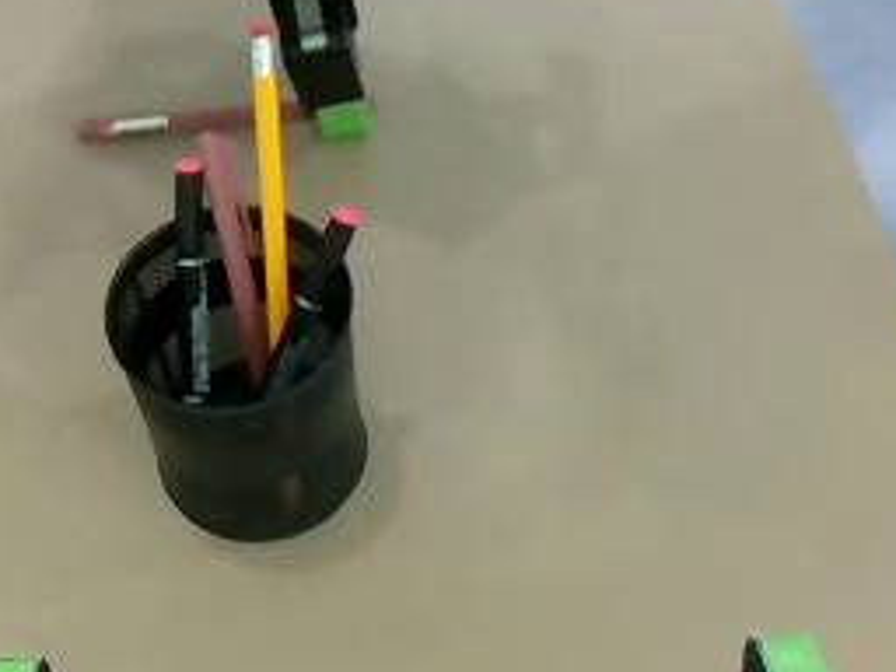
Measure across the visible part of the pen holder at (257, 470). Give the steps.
Physical span: about 9.9 cm
Edge pixels: (225, 273), (251, 541)
Apparent span = sqrt((251 - 225)^2 + (541 - 273)^2) = 269 px
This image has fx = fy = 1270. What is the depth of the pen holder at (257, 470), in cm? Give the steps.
Depth = focal length * physical span / apparent span = 1270 * 9.9 / 269 = 46.7 cm
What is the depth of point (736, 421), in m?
0.49
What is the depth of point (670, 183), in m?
0.56
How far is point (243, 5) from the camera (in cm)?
64.1
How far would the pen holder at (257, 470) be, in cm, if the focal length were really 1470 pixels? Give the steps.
Depth = focal length * physical span / apparent span = 1470 * 9.9 / 269 = 54.1 cm
